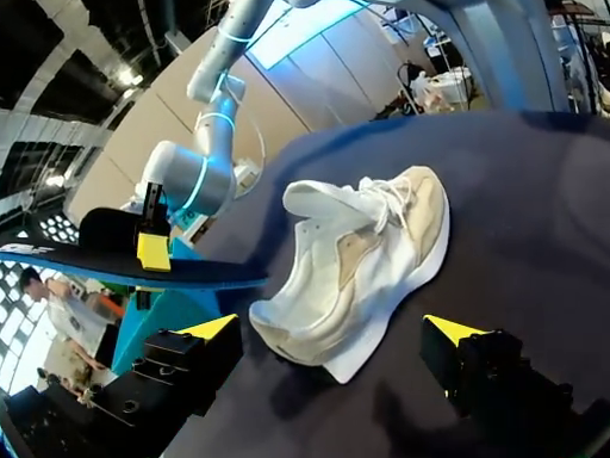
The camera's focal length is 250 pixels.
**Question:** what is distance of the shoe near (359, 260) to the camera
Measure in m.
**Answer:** It's about 0.214m away.

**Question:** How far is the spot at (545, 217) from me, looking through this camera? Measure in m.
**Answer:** Close to 0.182m.

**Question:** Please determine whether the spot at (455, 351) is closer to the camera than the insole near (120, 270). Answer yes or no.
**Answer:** yes

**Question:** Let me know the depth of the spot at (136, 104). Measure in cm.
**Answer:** About 173.7cm from the camera.

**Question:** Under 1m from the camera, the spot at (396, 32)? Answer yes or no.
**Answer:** no

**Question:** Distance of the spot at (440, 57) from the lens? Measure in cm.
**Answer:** Around 184.9cm.

